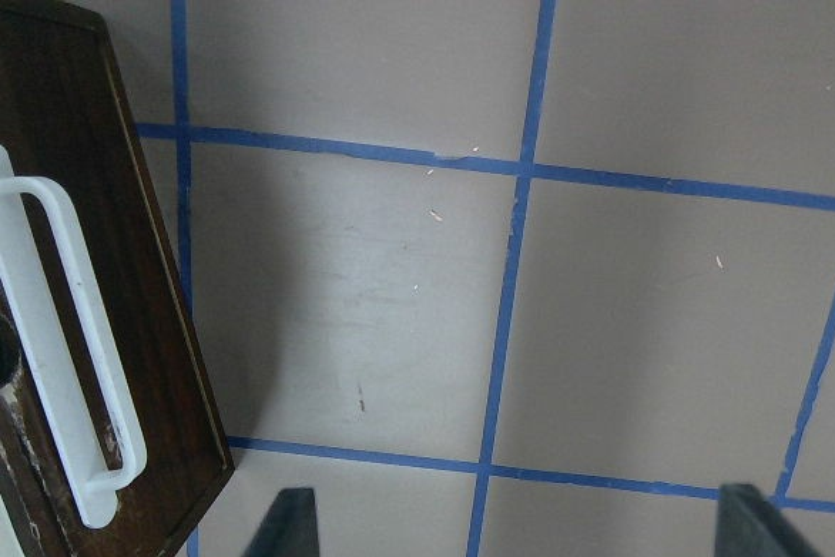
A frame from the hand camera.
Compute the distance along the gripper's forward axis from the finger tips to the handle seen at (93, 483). 17.4 centimeters
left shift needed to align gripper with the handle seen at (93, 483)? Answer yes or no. yes
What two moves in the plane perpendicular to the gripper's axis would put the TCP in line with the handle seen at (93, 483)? left 21.2 centimeters, then down 7.6 centimeters
